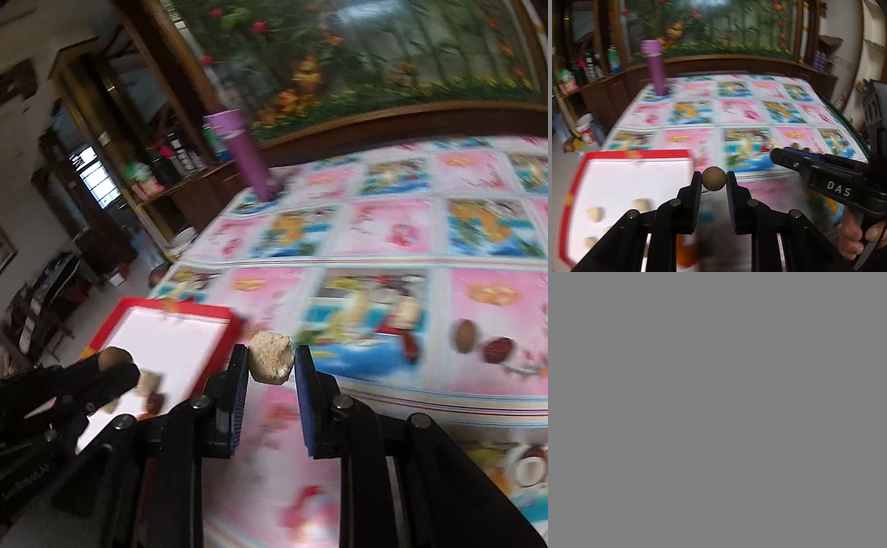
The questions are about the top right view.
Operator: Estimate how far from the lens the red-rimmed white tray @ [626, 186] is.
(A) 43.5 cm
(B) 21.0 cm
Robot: B
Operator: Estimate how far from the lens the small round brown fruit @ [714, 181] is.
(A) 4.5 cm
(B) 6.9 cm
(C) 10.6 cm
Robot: C
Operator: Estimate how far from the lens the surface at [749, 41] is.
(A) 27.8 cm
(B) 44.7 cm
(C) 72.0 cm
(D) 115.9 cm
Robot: D
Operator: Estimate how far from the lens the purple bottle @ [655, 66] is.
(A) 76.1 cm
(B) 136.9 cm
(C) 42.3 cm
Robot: C
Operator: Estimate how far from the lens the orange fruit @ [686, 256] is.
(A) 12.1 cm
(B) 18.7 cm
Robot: A
